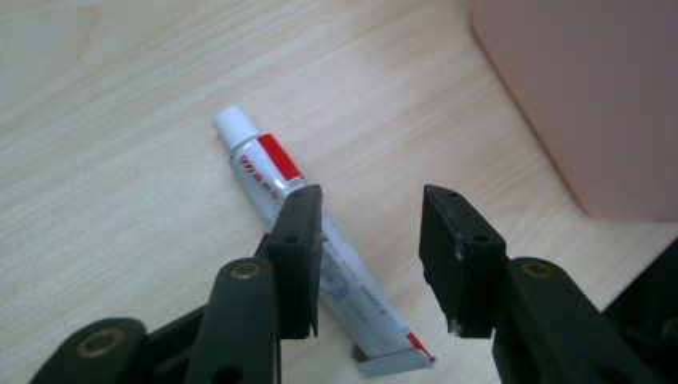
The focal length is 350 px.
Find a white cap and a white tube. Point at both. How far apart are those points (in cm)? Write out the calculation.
White cap: pixel (235, 128), depth ≈ 13.9 cm
White tube: pixel (269, 176), depth ≈ 13.4 cm
Offset across the image ≈ 2.4 cm
Depth offset = 13.9 - 13.4 = 0.5 cm
Distance = √(offset across the image² + depth offset²) = √(2.4² + 0.5²) = 2.5 cm
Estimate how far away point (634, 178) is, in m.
0.154
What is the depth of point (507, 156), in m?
0.186
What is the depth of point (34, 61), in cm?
14.0
